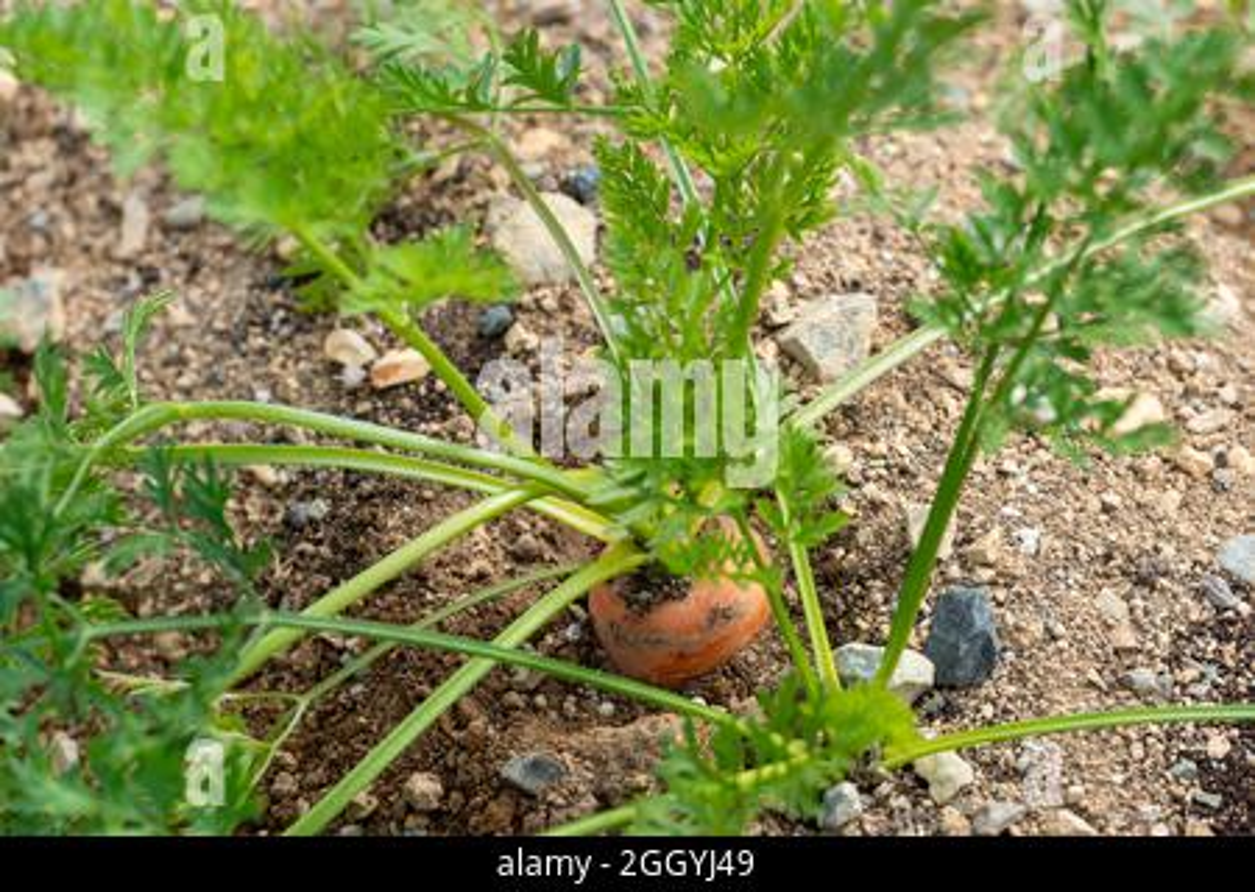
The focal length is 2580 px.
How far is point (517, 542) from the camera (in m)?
0.592
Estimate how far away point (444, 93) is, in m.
0.516
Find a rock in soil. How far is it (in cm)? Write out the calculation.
Position in the image: (536, 238)
Endpoints: (489, 227), (595, 246)
Size in pixels = √((595 - 489)² + (246 - 227)²) = 108 px
Actual size ≈ 2.7 cm
Depth = focal length × actual size / size in pixels = 2580 × 2.7 / 108 = 64.5 cm
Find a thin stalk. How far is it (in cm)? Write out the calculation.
Position in the image: (430, 645)
Endpoints: (90, 628), (732, 717)
Size in pixels = √((732 - 90)² + (717 - 628)²) = 648 px
Actual size ≈ 12.6 cm
Depth = focal length × actual size / size in pixels = 2580 × 12.6 / 648 = 50.2 cm
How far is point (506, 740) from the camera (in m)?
0.557
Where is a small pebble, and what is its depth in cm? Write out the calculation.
Position in the image: (963, 636)
Endpoints: (960, 687), (966, 589)
Size in pixels = √((966 - 960)² + (687 - 589)²) = 98 px
Actual size ≈ 2.1 cm
Depth = focal length × actual size / size in pixels = 2580 × 2.1 / 98 = 55.3 cm
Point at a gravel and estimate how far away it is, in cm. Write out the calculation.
Position in the image: (871, 662)
Endpoints: (838, 656), (932, 681)
Size in pixels = √((932 - 838)² + (681 - 656)²) = 97 px
Actual size ≈ 2.1 cm
Depth = focal length × actual size / size in pixels = 2580 × 2.1 / 97 = 55.9 cm
